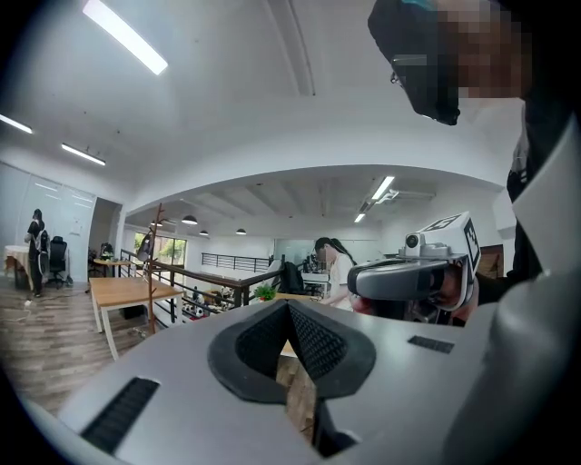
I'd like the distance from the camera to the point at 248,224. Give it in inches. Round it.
329 in.
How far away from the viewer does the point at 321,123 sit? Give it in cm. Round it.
Close to 133 cm.
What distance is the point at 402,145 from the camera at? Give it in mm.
Depth: 1076 mm.
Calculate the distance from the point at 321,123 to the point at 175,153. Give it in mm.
Somewhere around 2852 mm.
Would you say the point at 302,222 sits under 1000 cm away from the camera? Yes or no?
yes
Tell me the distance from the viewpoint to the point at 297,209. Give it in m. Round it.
6.84 m or so.
